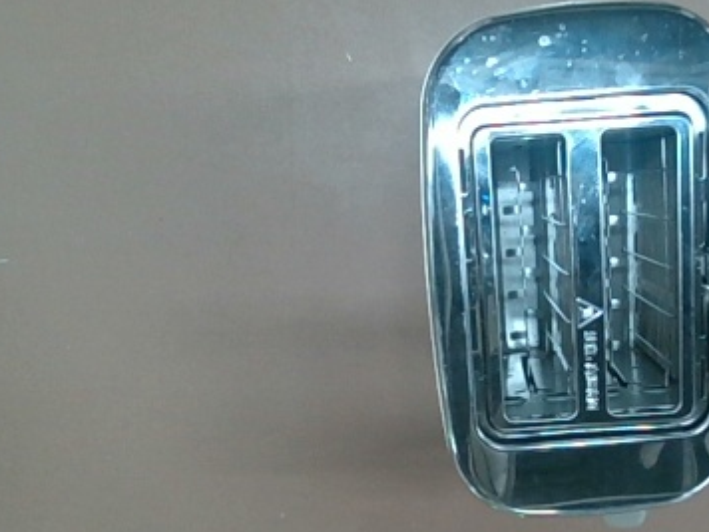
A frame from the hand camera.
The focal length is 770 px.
- closest to lens, the surface at 279,28 or the toaster near 588,273: The toaster near 588,273.
- the surface at 321,273 camera range: 57.1 centimetres.
- the surface at 160,363 range from camera: 59.5 centimetres.
- the surface at 598,313 z-depth: 36.5 centimetres.
- the surface at 180,164 z distance from camera: 57.8 centimetres.
- camera-to-surface at 158,317 distance: 59.2 centimetres.
- direct distance the surface at 321,273–the toaster near 588,273: 24.7 centimetres.
- distance from the surface at 279,28 to the surface at 598,313: 31.6 centimetres.
